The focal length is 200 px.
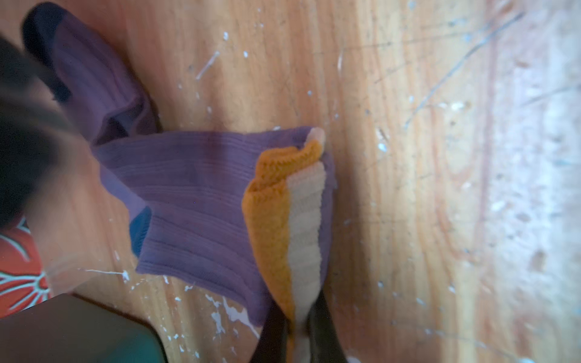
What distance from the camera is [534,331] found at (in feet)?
0.205

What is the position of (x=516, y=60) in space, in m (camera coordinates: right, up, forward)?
(0.060, 0.029, 0.055)

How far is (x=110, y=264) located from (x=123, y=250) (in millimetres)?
46

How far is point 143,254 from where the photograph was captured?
0.131 metres

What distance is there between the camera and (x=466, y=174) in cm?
6.4

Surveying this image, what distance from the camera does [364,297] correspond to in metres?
0.087

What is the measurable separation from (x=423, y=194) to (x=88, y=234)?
13.21 inches

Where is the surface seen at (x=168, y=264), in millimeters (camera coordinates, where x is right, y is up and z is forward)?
(-80, -53, 128)

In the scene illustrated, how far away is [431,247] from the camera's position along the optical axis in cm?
7.2

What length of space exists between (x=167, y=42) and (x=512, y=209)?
0.171 metres

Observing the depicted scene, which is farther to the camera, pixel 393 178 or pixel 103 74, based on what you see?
pixel 103 74

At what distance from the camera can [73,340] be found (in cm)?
19.0

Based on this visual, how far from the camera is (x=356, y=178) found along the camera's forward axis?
0.262ft

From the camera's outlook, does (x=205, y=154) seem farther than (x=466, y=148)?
Yes

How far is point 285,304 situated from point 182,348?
172 millimetres

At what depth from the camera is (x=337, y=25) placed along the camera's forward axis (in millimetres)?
74

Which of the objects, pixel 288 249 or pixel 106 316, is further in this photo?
pixel 106 316

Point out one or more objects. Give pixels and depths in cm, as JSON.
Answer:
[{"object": "purple sock", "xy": [201, 195], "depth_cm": 11.2}]
